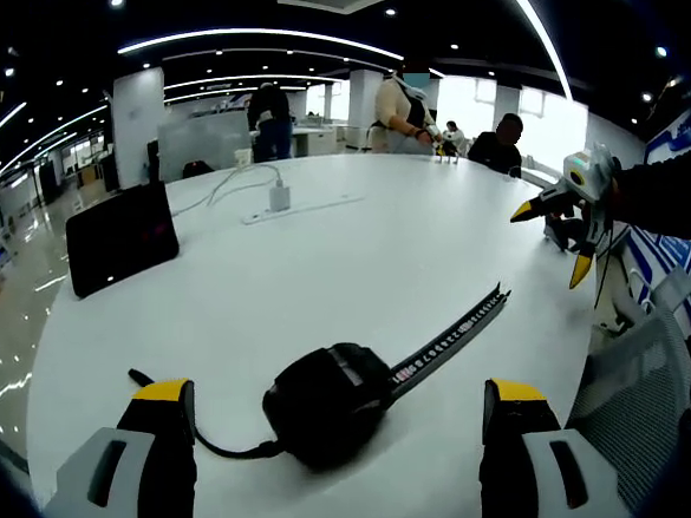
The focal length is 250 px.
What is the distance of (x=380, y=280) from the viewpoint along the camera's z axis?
34.6 cm

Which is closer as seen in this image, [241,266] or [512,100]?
[241,266]

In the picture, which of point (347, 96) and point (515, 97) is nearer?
point (515, 97)

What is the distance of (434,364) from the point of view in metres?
0.219

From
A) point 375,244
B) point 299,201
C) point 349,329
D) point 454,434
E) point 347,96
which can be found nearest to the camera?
point 454,434

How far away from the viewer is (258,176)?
0.823 metres

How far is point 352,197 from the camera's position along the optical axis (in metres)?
0.639

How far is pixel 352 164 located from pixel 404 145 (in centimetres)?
68.1

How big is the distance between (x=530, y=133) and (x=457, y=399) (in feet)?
17.918

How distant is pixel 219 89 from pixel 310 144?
4.025 m

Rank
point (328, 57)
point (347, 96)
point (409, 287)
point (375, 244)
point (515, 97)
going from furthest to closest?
1. point (347, 96)
2. point (328, 57)
3. point (515, 97)
4. point (375, 244)
5. point (409, 287)

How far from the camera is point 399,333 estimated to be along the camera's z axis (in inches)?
10.47

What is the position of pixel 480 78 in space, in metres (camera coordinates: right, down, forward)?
(2.894, -3.974, 3.786)

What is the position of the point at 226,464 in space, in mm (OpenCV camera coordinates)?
(-92, 156, 126)

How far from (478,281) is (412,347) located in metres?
0.185

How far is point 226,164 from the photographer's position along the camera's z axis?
102.4 cm

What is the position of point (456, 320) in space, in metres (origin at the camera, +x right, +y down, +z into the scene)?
(0.138, 0.075, 0.282)

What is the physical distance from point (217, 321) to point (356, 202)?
1.476ft

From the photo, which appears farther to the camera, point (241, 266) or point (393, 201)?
point (393, 201)

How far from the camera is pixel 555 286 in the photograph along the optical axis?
1.154 ft

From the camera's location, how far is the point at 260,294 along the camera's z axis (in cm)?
30.7

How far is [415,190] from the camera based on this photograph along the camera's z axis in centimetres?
75.3

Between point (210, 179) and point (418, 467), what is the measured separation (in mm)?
996
